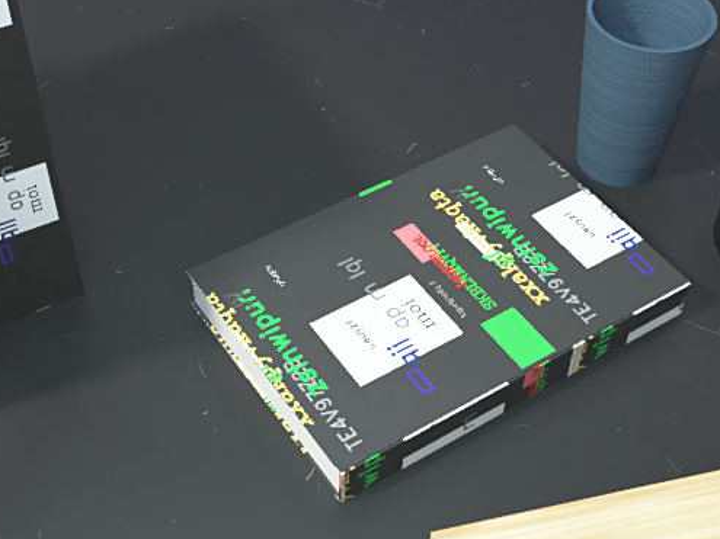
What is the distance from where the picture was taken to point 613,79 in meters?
0.673

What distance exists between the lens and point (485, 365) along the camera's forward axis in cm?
61.0

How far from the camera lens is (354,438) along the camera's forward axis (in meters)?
0.579

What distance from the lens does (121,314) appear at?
662mm

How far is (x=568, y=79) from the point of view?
80.3 centimetres

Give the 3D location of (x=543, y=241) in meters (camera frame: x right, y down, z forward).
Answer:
(0.100, -0.015, 0.668)

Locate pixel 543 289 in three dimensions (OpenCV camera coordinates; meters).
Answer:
(0.096, 0.011, 0.645)

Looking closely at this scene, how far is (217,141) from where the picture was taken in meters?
0.757

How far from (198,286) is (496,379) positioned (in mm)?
164

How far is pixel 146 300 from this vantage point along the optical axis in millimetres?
669

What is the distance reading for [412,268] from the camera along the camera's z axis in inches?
25.73

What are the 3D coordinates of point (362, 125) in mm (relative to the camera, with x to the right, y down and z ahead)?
(2, -90, 769)

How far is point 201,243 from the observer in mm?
698
